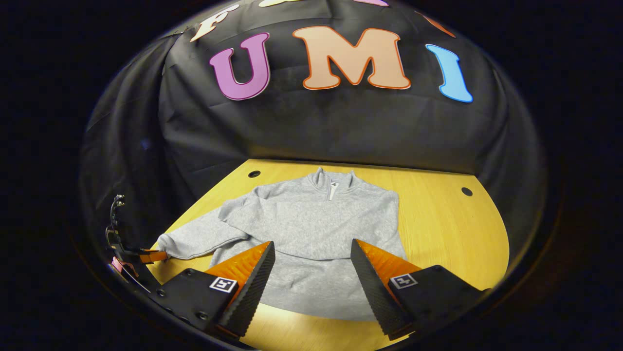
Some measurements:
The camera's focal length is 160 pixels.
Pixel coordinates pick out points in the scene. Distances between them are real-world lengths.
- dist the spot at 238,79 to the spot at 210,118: 10.4 in
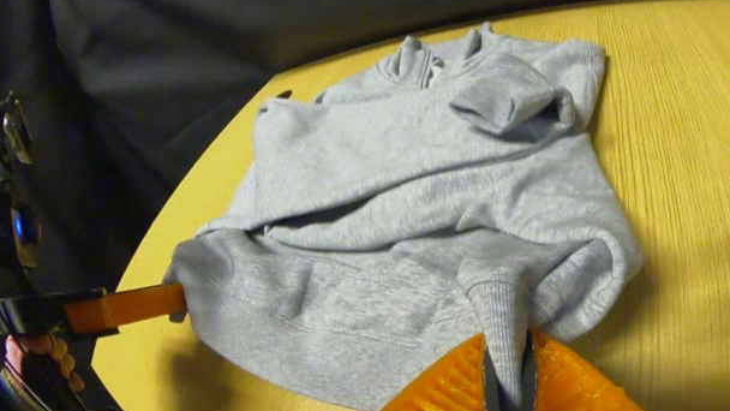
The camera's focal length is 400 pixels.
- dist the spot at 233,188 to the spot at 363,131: 8.9 in
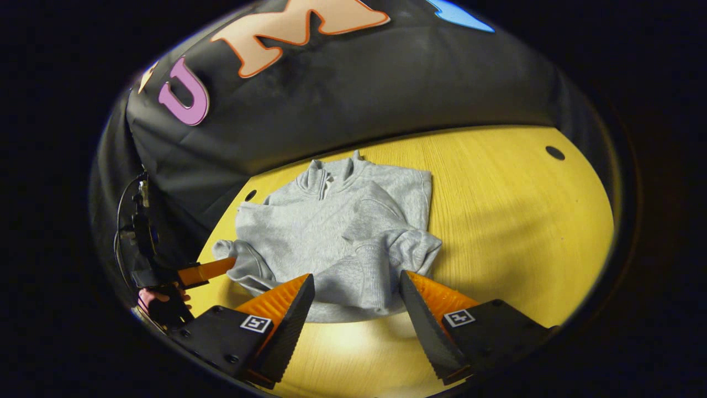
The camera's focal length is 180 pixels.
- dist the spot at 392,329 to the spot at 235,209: 23.7 in
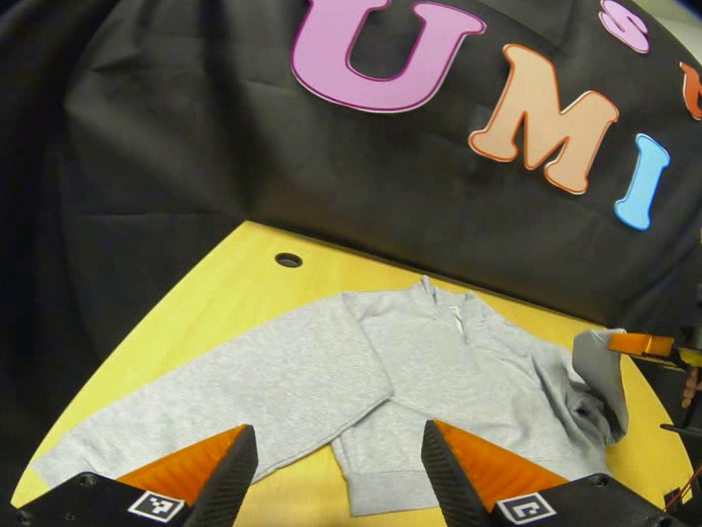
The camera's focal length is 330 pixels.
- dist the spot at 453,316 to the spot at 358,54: 22.2 in
